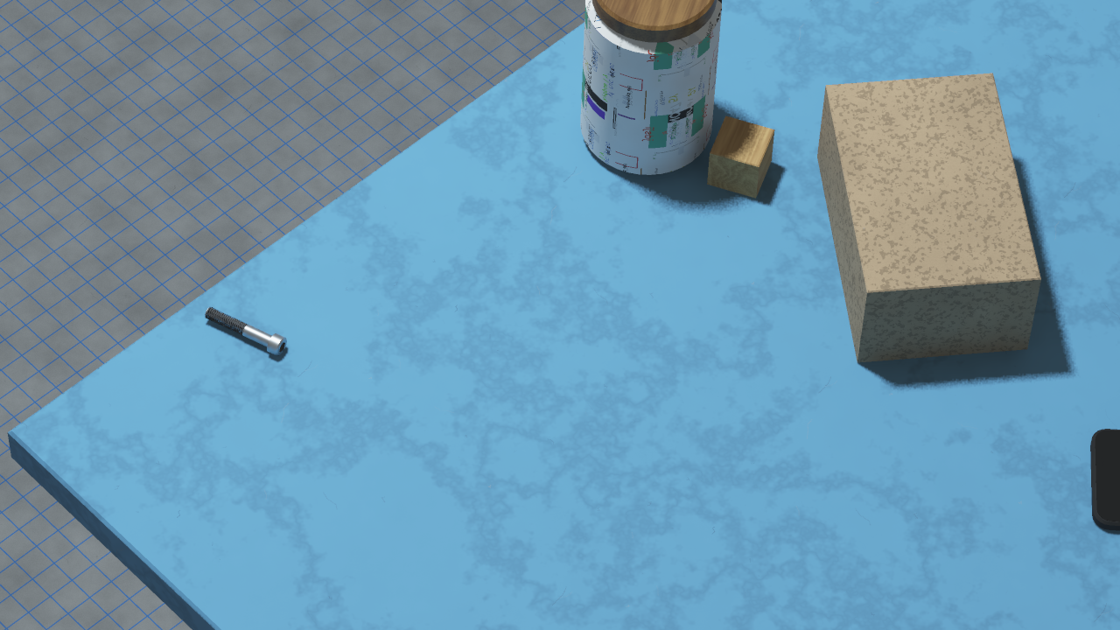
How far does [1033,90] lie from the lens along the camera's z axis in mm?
2531

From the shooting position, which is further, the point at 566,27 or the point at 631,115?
the point at 566,27

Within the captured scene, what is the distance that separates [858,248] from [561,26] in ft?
4.720

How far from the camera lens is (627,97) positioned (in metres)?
2.417

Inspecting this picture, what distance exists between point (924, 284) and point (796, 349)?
0.333ft

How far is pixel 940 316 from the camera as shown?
2367mm

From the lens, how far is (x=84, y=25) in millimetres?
3754

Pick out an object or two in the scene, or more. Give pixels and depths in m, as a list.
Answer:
- bolt (248, 331): 2.389 m
- cube (740, 157): 2.450 m

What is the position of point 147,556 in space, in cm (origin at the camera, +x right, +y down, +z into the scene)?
(-24.2, 14.2, 230.1)

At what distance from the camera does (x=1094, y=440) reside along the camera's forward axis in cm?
235.6

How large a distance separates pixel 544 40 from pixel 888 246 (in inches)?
56.26

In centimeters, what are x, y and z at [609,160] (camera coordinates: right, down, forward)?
(3.1, -9.8, 247.4)

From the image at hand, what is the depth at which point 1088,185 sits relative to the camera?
248.4 centimetres

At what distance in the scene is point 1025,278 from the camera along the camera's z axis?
234.7 cm

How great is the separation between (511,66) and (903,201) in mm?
1388

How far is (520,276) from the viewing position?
2.431 m

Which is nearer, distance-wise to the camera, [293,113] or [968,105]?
[968,105]
